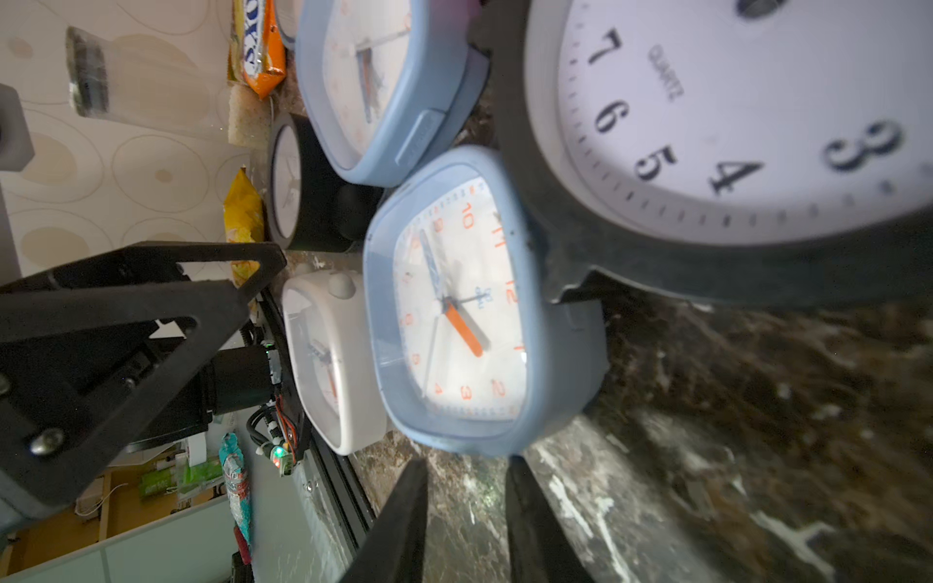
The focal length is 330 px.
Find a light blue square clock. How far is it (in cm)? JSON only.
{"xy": [490, 361], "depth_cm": 10.6}
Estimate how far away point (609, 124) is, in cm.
7.6
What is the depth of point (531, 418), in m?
0.086
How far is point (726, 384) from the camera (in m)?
0.084
